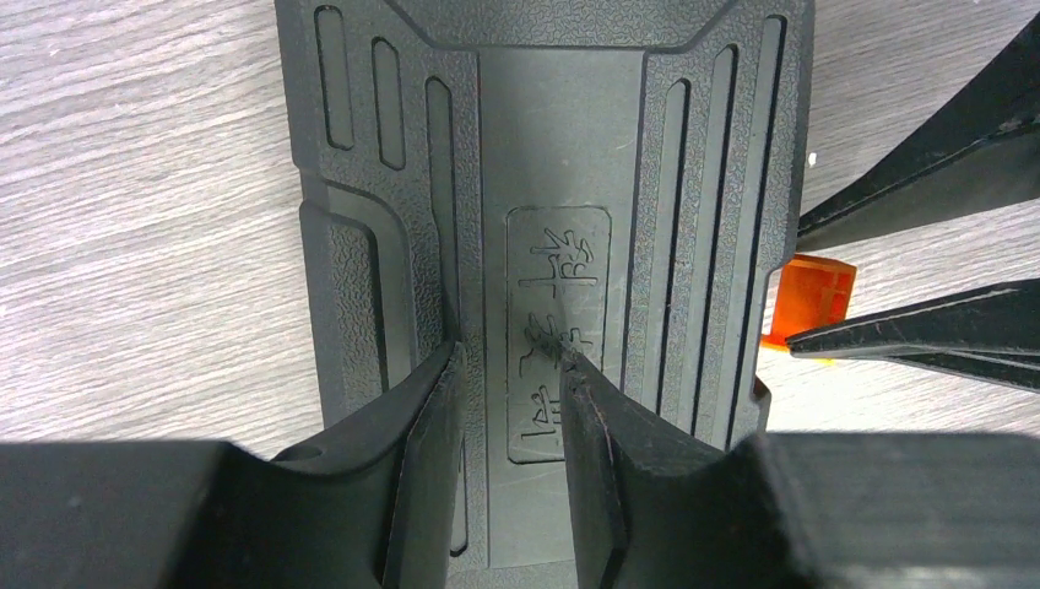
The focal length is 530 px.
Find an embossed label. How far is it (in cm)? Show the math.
Position in the image: (557, 238)
Endpoints: (508, 334), (602, 334)
Span in pixels = 602 − 508 = 94 px
True span ≈ 2.7 cm
Depth = focal length × true span / span in pixels = 530 × 2.7 / 94 = 15.2 cm
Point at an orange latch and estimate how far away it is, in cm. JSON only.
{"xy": [817, 279], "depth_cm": 18.3}
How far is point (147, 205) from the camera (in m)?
0.186
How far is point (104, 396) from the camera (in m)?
0.205
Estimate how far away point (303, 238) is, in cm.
13.2
